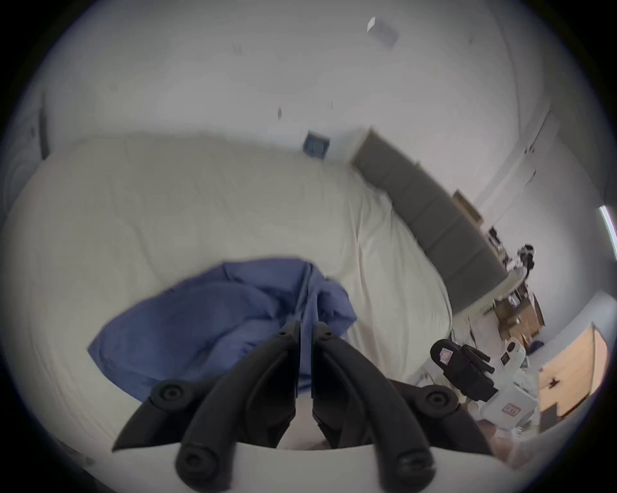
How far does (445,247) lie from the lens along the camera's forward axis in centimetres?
66.9

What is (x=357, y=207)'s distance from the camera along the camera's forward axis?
0.788 m

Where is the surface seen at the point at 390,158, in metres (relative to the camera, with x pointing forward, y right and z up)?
(0.917, 0.476, 0.521)

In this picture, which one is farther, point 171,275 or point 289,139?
point 289,139

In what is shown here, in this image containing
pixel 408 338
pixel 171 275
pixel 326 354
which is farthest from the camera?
pixel 408 338

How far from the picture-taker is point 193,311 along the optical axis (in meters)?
0.249

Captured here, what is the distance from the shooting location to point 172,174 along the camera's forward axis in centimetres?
44.7

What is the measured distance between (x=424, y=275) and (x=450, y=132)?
1749 mm

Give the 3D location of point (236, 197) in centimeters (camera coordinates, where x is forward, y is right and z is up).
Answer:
(50.6, -21.6, 14.8)

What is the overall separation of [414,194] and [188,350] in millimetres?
1024

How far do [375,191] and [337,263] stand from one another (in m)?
0.657

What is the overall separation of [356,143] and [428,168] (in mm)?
1114

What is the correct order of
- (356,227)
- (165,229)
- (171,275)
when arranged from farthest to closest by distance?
1. (356,227)
2. (165,229)
3. (171,275)

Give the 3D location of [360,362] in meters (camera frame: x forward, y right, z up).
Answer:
(0.065, 0.022, -0.049)

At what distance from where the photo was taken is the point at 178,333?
0.216 metres

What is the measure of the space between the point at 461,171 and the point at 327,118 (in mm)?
2246

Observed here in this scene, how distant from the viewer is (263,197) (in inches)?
22.27

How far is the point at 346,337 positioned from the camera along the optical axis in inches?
15.16

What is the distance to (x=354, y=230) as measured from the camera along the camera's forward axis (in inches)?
25.41

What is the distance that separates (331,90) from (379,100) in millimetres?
373

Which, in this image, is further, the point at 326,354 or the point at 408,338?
the point at 408,338

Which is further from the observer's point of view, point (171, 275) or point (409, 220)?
point (409, 220)

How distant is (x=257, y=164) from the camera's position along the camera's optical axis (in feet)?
2.300
